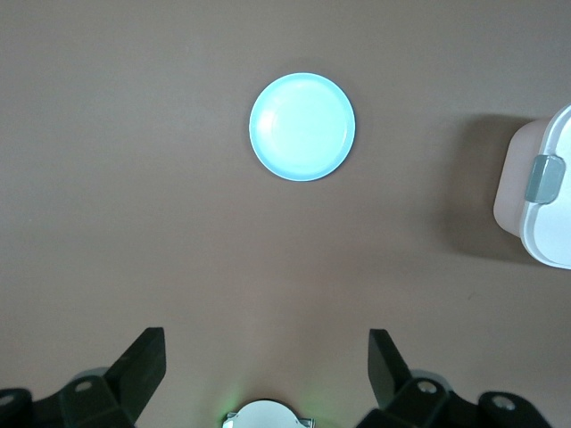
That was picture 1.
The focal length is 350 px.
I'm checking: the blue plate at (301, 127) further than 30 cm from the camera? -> Yep
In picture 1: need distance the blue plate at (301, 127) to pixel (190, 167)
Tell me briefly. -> Around 21.8 cm.
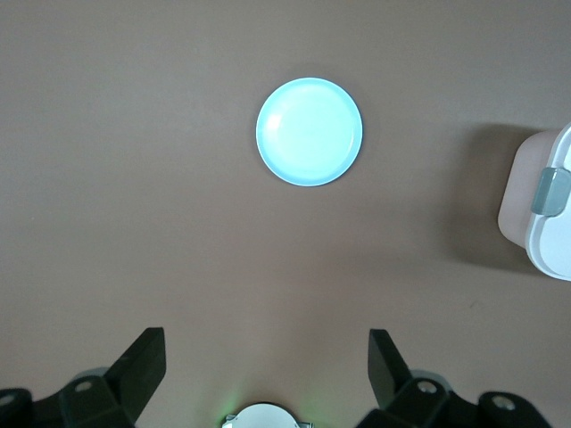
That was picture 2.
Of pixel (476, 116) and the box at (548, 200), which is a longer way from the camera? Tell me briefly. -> That's pixel (476, 116).
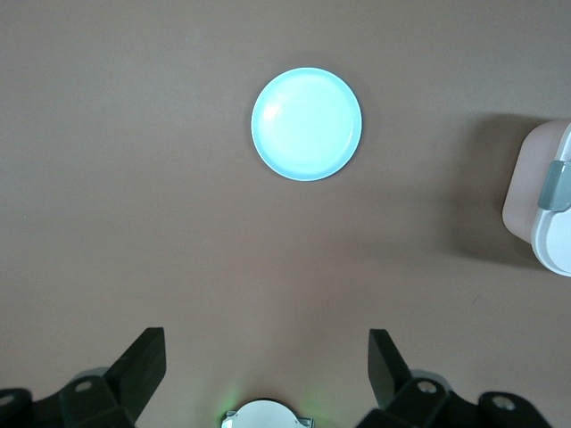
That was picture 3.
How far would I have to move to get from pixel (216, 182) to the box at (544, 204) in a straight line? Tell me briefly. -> Looks like 50.5 cm.
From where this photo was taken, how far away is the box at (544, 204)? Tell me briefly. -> 45.3 cm from the camera.
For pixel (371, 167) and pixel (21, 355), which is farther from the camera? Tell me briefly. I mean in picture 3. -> Pixel (21, 355) is deeper.
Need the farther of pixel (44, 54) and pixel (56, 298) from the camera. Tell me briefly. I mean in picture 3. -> Farther: pixel (56, 298)
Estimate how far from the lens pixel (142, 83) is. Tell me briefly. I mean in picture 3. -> That's 60.0 cm.
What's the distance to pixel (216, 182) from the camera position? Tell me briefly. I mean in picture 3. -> Maybe 63.1 cm.
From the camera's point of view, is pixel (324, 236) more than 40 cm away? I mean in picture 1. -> Yep
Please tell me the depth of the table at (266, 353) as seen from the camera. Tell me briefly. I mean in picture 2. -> Approximately 71.0 cm.
